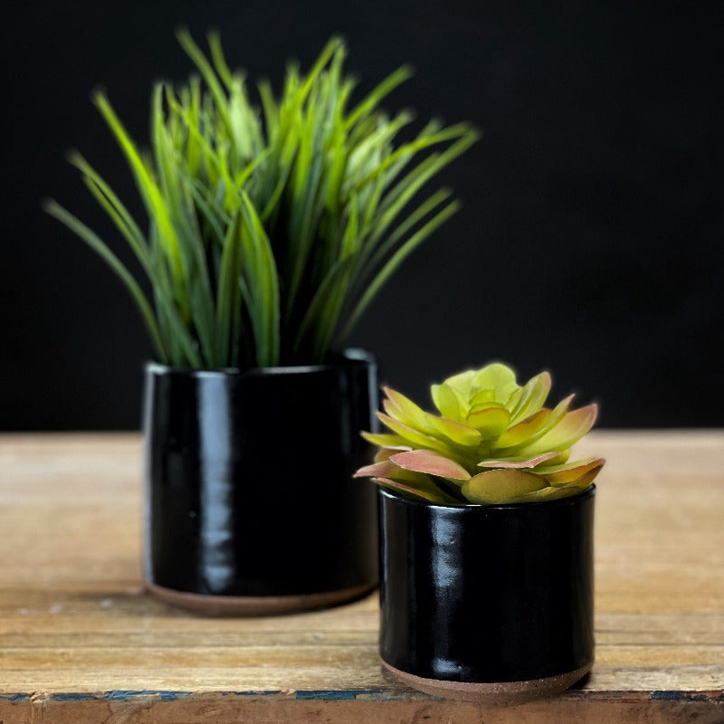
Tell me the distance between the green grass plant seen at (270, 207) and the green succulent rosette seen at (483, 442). 16.0 centimeters
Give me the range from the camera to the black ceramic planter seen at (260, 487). 74.0 centimeters
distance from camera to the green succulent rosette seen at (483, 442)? 65.9 centimeters
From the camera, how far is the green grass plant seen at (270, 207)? 73.9 centimeters
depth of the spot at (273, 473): 74.1 centimeters
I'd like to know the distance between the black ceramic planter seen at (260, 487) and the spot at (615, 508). 28.6 centimeters
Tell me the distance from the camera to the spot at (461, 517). 63.9 centimeters
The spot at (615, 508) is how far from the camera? 94.7 centimeters
